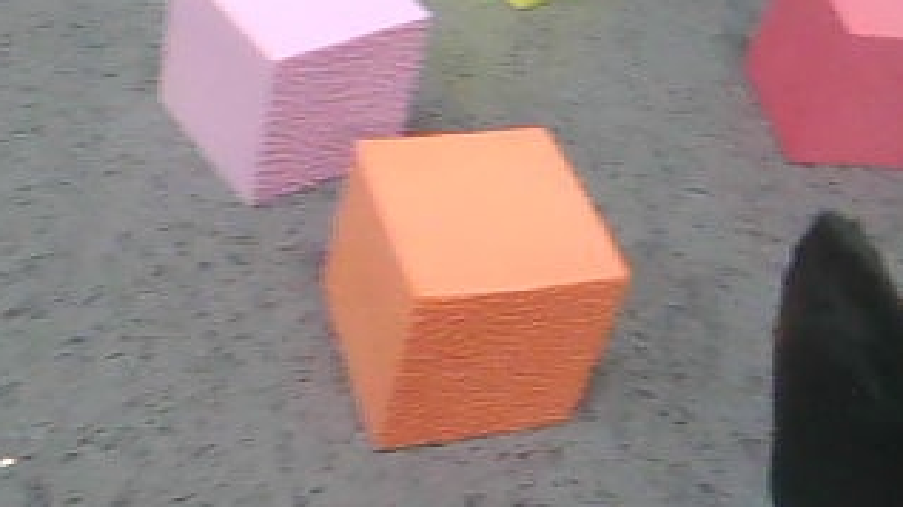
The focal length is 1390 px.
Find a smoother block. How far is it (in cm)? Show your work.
Pixel: (474, 263)
Edge pixels: (465, 135), (488, 431)
Span in pixels = sqrt((488 - 465)^2 + (431 - 135)^2) = 297 px
Real span: about 8.1 cm
Depth = focal length * real span / span in pixels = 1390 * 8.1 / 297 = 37.9 cm
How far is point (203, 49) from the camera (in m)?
0.44
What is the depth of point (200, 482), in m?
0.36
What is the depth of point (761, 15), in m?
0.59
